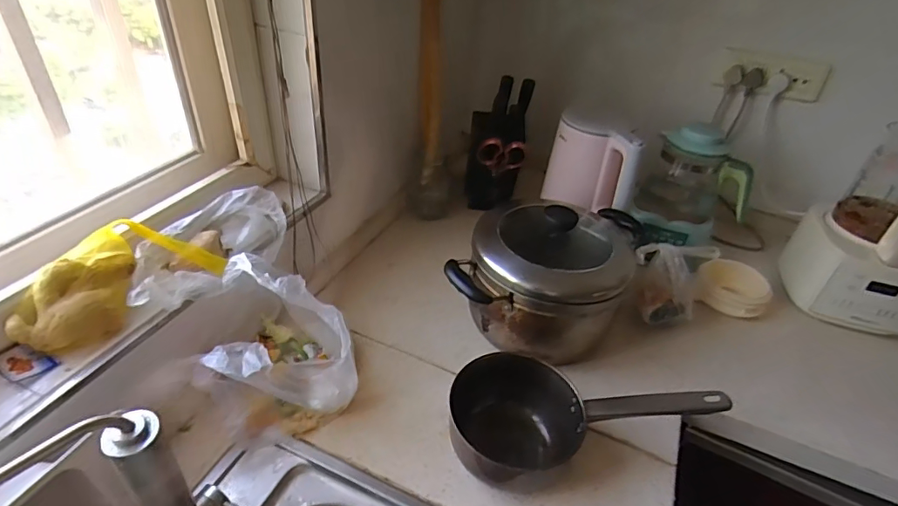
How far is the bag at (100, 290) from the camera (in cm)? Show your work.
Endpoints: (8, 339), (182, 240)
Physical span ~ 22.6 cm
Apparent span = sqrt((182 - 8)**2 + (339 - 240)**2) = 200 px
Focal length ~ 500 px
Distance = focal length * physical span / apparent span = 500 * 22.6 / 200 = 56.5 cm
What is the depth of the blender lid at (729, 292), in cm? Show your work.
Endpoints: (695, 291), (772, 291)
Physical span ~ 13.9 cm
Apparent span = 772 - 695 = 77 px
Distance = focal length * physical span / apparent span = 500 * 13.9 / 77 = 90.3 cm
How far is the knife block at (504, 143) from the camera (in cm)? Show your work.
Endpoints: (505, 75), (487, 210)
Physical span ~ 27.2 cm
Apparent span = sqrt((505 - 487)**2 + (210 - 75)**2) = 136 px
Distance = focal length * physical span / apparent span = 500 * 27.2 / 136 = 100.0 cm
